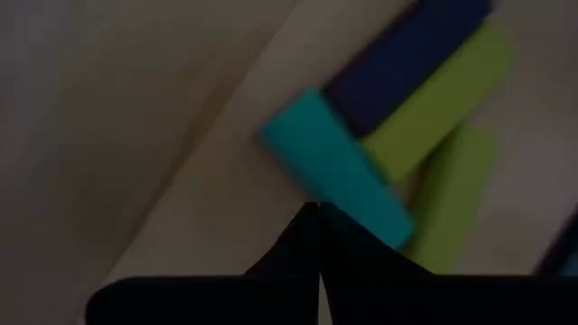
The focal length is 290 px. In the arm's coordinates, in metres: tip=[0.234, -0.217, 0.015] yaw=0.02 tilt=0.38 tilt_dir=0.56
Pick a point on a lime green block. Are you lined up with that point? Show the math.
Lime green block: at (412, 129)
Going straight down, the gripper lands at: (297, 201)
Error right in the picture ~ 0.045 m
Error up in the picture ~ 0.031 m
Picture right, in the arm's axes = (cos(yaw), sin(yaw)) = (cos(0.02), sin(0.02)) = (1.000, 0.020)
Picture up, in the arm's axes = (-sin(yaw), cos(yaw)) = (-0.020, 1.000)
Move = error right * picture right + error up * picture up = 0.045 * (1.000, 0.020) + 0.031 * (-0.020, 1.000) = (0.044, 0.032) m
New position = tip + move = (0.234, -0.217) + (0.044, 0.032) = (0.278, -0.185) m
Length of the move = sqrt(0.044**2 + 0.032**2) = 0.054 m
Lined up (within 0.02 m)? 0.054 >= 0.02, so no
